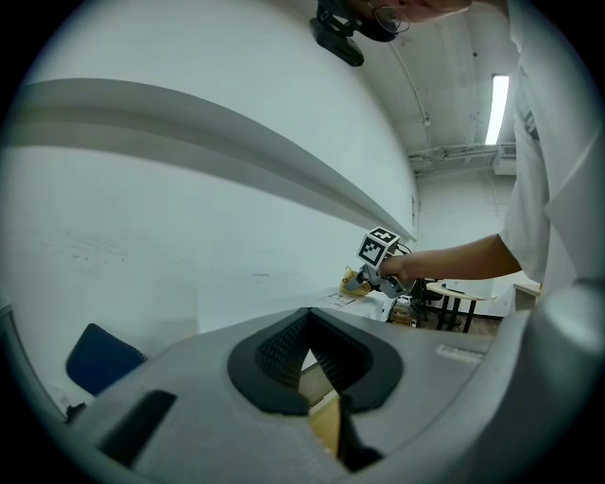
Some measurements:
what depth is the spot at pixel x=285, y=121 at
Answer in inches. about 16.5 in
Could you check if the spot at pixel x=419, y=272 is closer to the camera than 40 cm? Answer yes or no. yes
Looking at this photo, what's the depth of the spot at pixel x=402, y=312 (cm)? about 181.8 cm
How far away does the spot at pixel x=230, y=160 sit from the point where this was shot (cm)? about 46.0 cm
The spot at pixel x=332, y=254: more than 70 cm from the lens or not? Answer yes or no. yes
